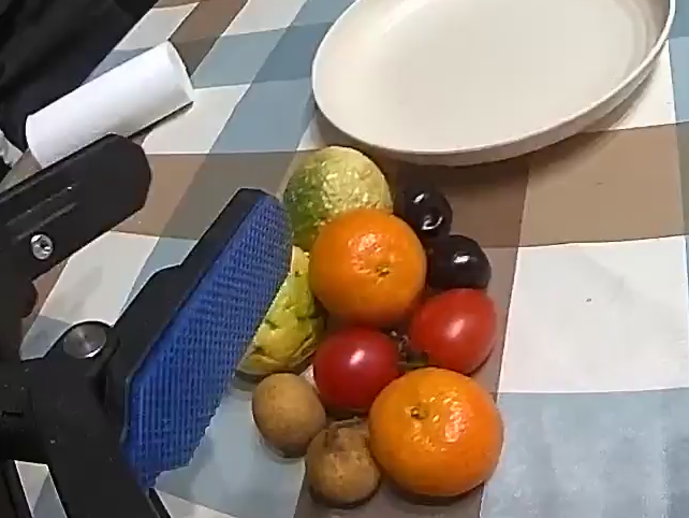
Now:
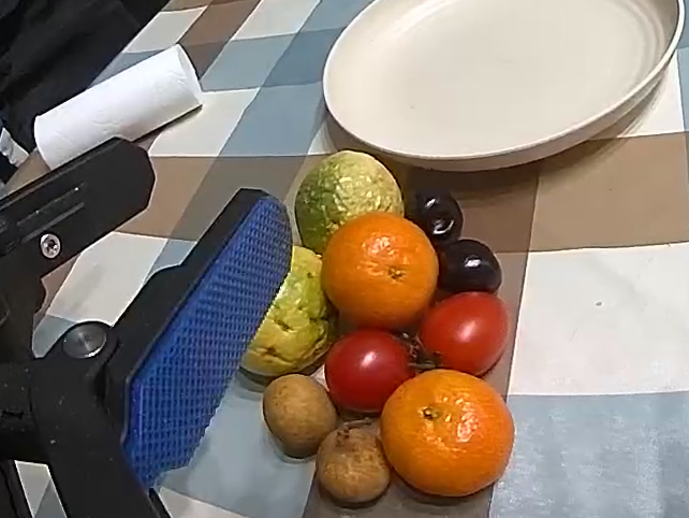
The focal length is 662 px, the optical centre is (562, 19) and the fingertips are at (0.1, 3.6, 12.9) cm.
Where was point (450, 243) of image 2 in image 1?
[439, 239]
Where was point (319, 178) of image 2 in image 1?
[306, 175]
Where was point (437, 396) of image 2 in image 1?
[424, 395]
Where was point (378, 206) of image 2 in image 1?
[366, 202]
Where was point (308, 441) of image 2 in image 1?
[298, 440]
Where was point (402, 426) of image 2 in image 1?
[390, 425]
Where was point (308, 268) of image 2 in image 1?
[296, 266]
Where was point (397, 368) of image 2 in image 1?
[386, 366]
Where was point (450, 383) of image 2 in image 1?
[438, 381]
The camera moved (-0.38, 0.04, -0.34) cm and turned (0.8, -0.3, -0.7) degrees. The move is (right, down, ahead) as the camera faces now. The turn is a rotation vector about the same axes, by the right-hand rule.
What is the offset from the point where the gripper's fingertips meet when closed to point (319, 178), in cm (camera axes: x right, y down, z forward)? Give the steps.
Match in image 1: (306, 175)
Lens distortion: too large to triangulate
Depth ≈ 24.1 cm
Right of the camera ≈ -9.5 cm
Down from the camera ≈ 6.2 cm
Offset = (right, down, depth) − fingertips = (-9.5, 6.2, 24.1) − (0.1, 3.6, 12.9) = (-9.6, 2.6, 11.2) cm
If I closed now, would that point be between the fingertips? no
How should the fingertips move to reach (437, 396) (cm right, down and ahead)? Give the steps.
Match in image 1: (424, 395)
Lens distortion: too large to triangulate
Depth ≈ 16.9 cm
Right of the camera ≈ -3.7 cm
Down from the camera ≈ 11.0 cm
Offset = (right, down, depth) − fingertips = (-3.7, 11.0, 16.9) − (0.1, 3.6, 12.9) = (-3.8, 7.4, 4.0) cm
If I closed now, would that point be between the fingertips? no
